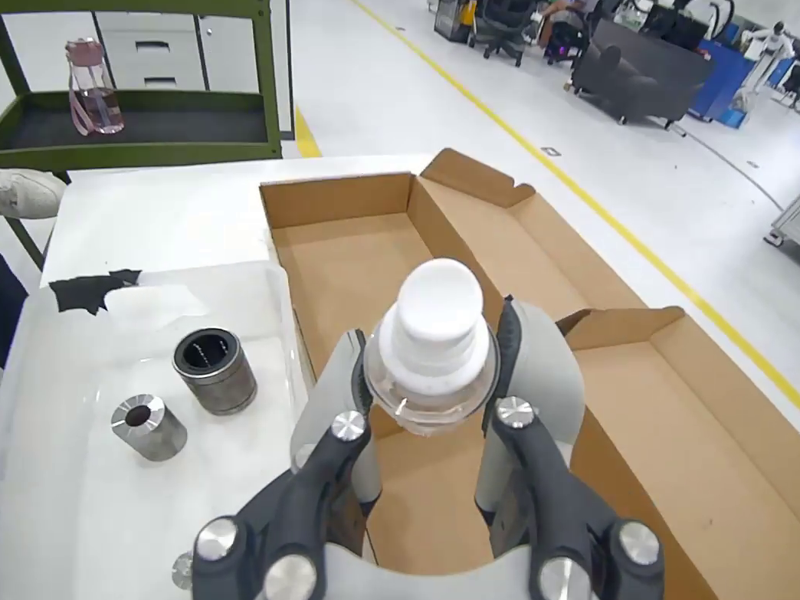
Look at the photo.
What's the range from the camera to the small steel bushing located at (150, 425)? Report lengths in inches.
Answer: 10.7 in
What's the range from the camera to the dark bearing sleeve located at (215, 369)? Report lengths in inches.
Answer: 11.3 in
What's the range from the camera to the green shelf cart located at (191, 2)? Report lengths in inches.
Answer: 24.3 in
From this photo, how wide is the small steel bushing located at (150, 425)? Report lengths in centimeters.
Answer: 3.8 cm
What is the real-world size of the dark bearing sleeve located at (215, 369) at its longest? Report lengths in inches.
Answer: 3.2 in
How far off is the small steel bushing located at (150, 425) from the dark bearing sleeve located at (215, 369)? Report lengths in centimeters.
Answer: 6.2 cm
